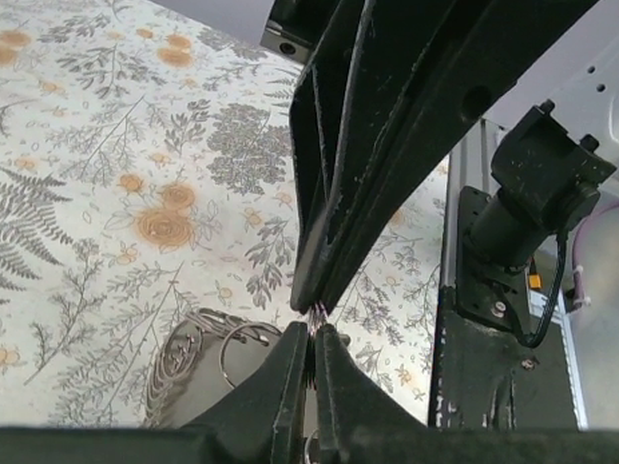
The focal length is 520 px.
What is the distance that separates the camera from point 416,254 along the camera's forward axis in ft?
1.60

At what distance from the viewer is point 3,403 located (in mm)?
279

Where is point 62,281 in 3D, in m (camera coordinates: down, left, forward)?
(0.033, 0.165, 0.347)

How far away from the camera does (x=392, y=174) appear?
143mm

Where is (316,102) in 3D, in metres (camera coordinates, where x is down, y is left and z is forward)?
(-0.041, -0.002, 0.169)

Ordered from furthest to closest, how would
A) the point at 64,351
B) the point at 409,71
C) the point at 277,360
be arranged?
the point at 64,351 → the point at 409,71 → the point at 277,360

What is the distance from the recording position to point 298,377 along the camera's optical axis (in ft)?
0.33

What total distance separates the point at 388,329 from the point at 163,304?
17.2cm

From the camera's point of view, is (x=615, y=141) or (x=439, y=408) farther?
(x=615, y=141)

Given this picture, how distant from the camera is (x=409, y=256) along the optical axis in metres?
0.48

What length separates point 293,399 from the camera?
9.0cm

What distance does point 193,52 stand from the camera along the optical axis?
2.062 ft

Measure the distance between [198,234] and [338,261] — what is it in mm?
281

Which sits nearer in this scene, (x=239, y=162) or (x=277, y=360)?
(x=277, y=360)

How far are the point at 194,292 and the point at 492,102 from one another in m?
0.28

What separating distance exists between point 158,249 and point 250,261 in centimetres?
7.1

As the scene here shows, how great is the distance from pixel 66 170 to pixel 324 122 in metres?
0.33

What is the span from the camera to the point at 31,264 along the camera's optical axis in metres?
0.35

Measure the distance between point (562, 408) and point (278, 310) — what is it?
0.24 meters

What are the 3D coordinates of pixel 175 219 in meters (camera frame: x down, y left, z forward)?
(-0.009, 0.107, 0.422)

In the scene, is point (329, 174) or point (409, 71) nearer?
point (409, 71)

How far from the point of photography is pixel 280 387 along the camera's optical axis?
95 millimetres

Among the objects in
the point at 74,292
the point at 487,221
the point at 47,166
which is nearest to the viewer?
the point at 74,292
